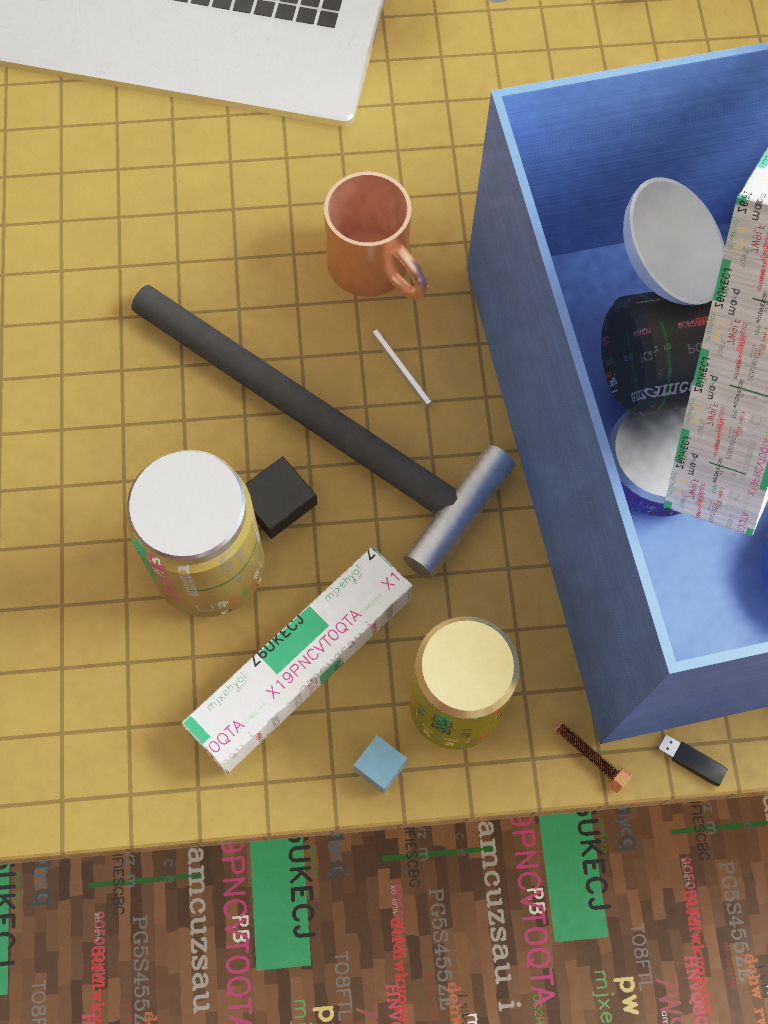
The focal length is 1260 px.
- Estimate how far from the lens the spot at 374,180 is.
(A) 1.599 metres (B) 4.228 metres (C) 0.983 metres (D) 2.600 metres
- (C) 0.983 metres
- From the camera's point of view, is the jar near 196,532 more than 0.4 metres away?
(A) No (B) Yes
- (B) Yes
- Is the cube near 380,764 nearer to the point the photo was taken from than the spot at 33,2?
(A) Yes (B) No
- (A) Yes
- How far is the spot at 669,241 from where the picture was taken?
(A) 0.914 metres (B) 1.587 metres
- (A) 0.914 metres
